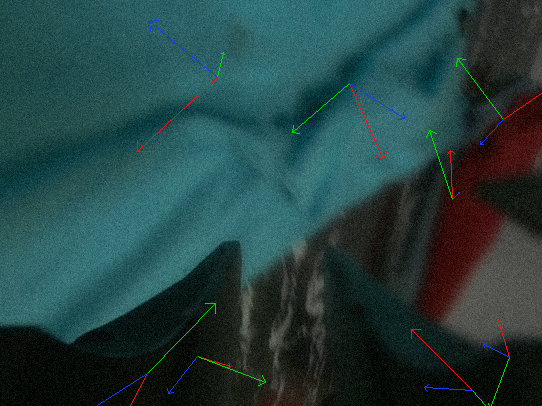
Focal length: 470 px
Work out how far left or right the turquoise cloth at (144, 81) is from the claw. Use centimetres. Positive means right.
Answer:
-4.5
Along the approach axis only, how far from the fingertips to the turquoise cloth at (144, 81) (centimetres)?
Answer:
4.3
